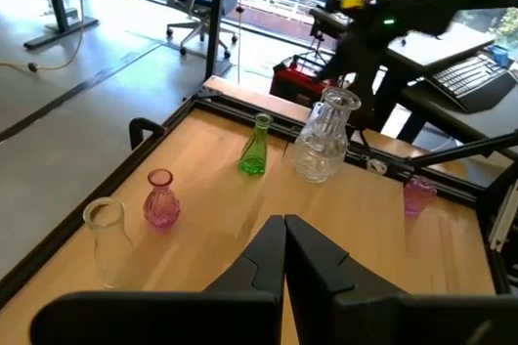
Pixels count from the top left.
What's the approach-axis offset to the pink translucent bottle-shaped vase at pixel 161,206 from the fingertips? (in inches) Format: JSON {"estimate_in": 14.1}
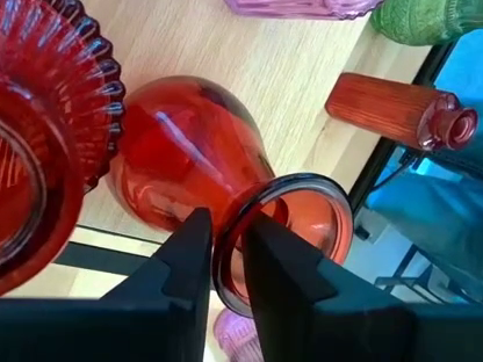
What's the approach-axis offset to the green vase from the fingertips? (in inches) Format: JSON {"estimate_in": 9.9}
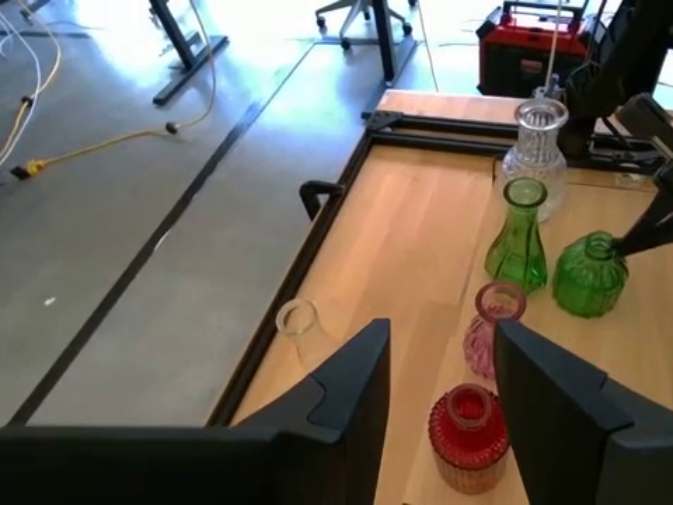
What's the approach-axis offset to the ribbed red vase at pixel 467,425 from the fingertips? (in inches) Format: JSON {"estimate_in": 5.7}
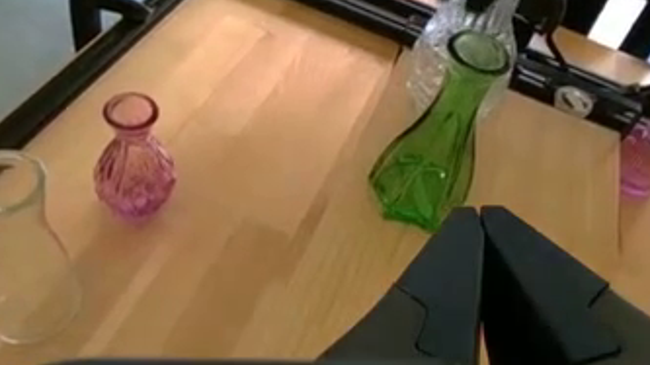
What's the approach-axis offset to the pink translucent bottle-shaped vase at pixel 133,172 from the fingertips? (in inches) Format: JSON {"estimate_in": 13.4}
